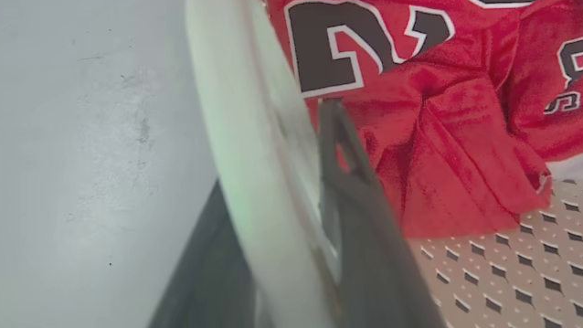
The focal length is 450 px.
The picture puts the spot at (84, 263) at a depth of 36.5 cm.
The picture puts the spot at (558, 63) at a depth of 21.7 cm.
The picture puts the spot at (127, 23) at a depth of 32.5 cm.
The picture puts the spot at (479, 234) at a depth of 24.8 cm.
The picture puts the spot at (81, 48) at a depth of 33.3 cm.
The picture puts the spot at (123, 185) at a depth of 34.9 cm.
